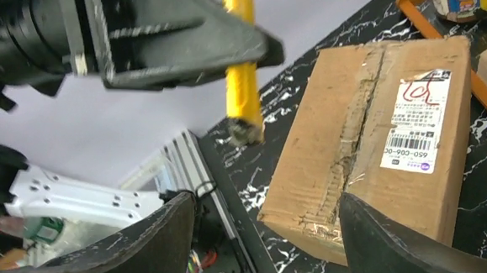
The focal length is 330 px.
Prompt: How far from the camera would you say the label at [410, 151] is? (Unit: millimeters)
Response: 334 millimeters.

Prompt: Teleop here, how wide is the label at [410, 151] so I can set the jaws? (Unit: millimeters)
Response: 50 millimeters.

